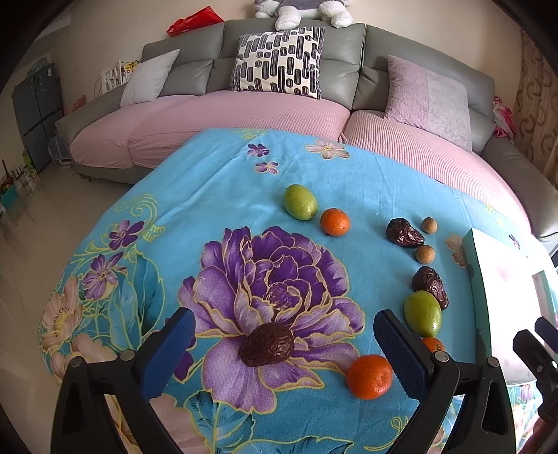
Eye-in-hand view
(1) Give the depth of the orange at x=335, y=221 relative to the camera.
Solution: The orange at x=335, y=221 sits about 23.4 centimeters away.
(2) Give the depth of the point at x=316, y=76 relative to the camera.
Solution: The point at x=316, y=76 sits about 72.1 centimeters away.
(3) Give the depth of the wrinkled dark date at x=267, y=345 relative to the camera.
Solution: The wrinkled dark date at x=267, y=345 sits about 13.6 centimeters away.
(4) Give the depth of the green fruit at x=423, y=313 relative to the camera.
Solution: The green fruit at x=423, y=313 sits about 15.1 centimeters away.
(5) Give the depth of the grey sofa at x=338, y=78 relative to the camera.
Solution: The grey sofa at x=338, y=78 sits about 77.2 centimeters away.
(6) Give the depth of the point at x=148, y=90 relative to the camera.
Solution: The point at x=148, y=90 sits about 89.6 centimeters away.
